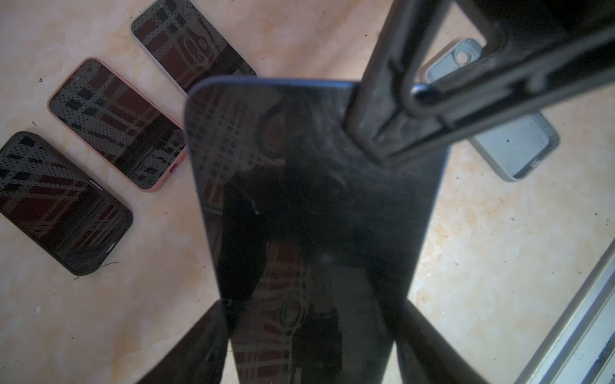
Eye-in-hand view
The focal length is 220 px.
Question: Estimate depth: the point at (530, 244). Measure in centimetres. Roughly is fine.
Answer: 22 centimetres

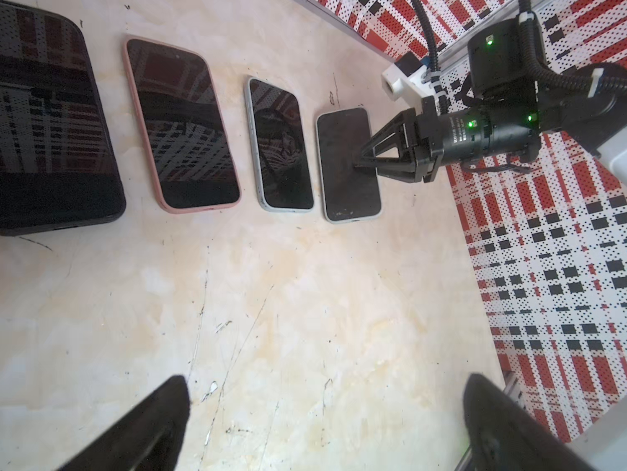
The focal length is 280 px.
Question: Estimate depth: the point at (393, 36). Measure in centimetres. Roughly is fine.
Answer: 61 centimetres

